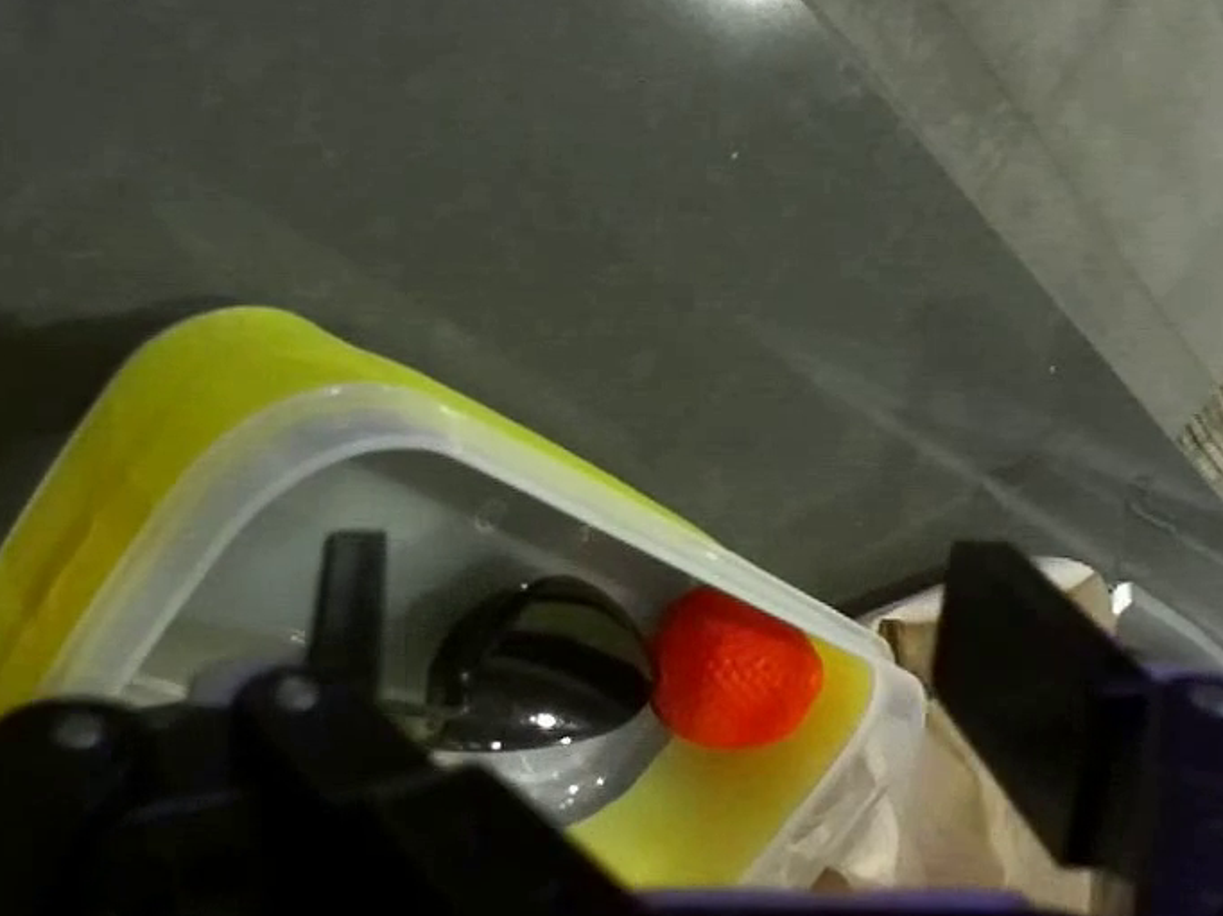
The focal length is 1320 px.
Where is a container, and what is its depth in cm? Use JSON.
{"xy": [262, 436], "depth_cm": 20.3}
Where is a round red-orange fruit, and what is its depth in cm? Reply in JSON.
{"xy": [741, 669], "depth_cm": 33.2}
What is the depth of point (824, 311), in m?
0.35
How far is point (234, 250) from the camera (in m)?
0.26
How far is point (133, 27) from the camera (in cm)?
22.4
